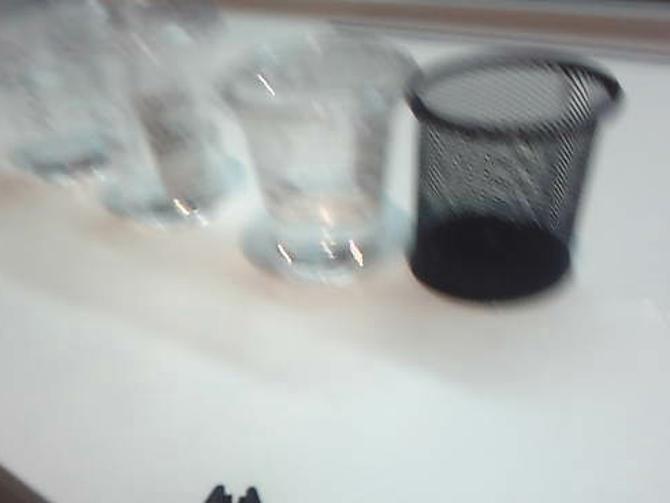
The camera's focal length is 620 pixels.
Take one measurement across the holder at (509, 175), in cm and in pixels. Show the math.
Physical span ≈ 12.4 cm
Edges: (513, 52), (517, 299)
Apparent span = √((517 − 513)² + (299 − 52)²) = 247 px
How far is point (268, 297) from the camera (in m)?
0.327
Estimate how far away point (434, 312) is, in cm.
30.5
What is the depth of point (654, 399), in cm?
24.9
